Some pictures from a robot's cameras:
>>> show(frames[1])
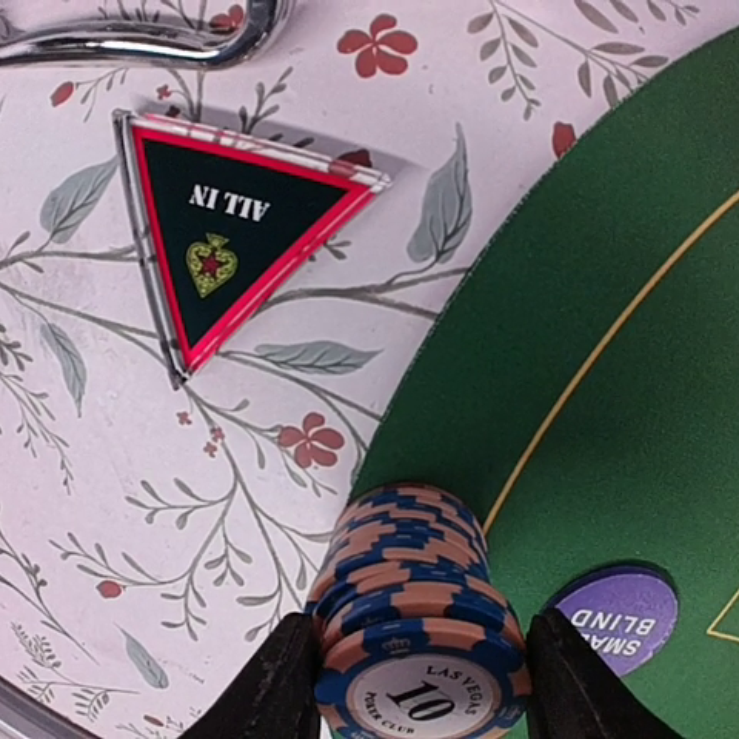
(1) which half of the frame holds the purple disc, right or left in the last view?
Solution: right
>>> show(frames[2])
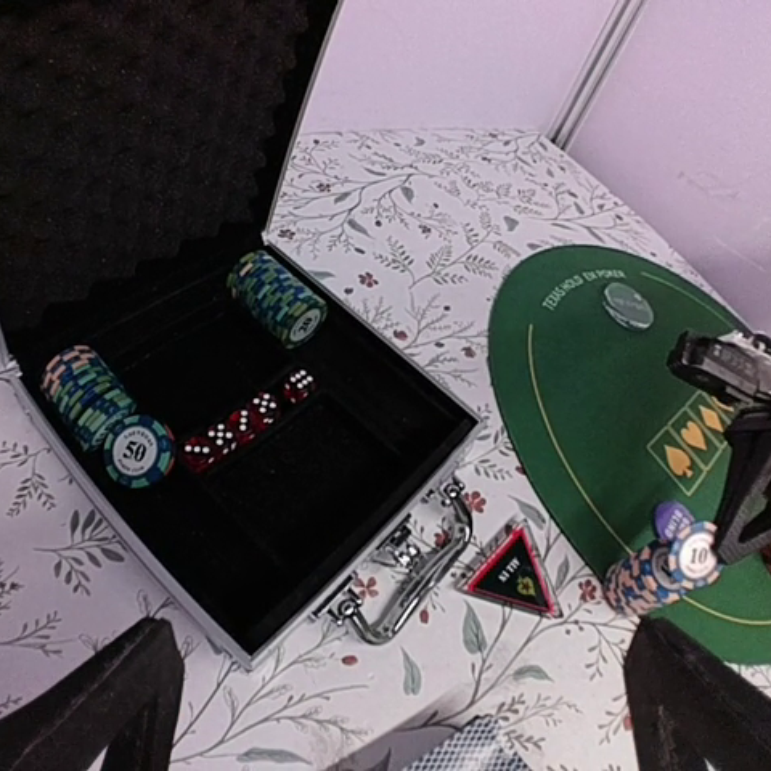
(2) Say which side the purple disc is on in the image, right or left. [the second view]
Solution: right
